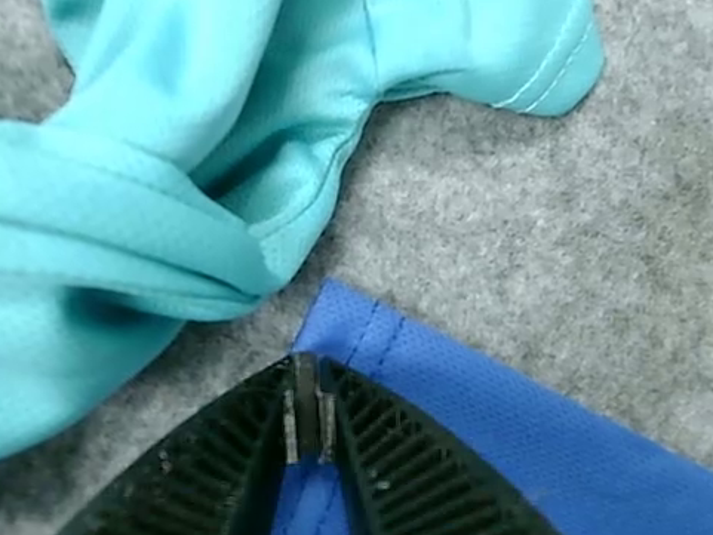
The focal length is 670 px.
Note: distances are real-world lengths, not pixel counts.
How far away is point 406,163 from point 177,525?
0.086m

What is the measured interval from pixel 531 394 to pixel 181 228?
0.077m

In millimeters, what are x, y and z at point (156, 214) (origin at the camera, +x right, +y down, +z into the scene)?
(-27, -7, 91)

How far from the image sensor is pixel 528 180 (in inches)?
5.76

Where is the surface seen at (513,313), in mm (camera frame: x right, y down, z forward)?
(34, 10, 146)

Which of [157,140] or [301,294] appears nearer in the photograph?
[157,140]

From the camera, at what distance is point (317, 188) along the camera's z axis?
0.396 ft

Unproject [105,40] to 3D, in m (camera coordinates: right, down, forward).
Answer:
(-0.045, -0.041, 0.121)

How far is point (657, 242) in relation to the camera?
152 mm

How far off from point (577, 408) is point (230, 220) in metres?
0.079

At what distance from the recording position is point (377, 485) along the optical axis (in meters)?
0.093

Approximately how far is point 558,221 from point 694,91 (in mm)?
43

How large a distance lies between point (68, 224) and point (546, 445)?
0.317ft

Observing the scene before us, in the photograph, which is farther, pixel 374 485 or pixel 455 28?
pixel 455 28

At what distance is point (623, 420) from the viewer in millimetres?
149

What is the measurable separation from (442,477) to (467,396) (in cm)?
4.0

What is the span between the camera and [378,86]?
12.5 centimetres

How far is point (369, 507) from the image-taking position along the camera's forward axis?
89 mm

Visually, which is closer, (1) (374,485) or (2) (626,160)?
(1) (374,485)

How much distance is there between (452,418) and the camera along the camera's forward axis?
0.132 meters

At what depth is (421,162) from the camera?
143mm
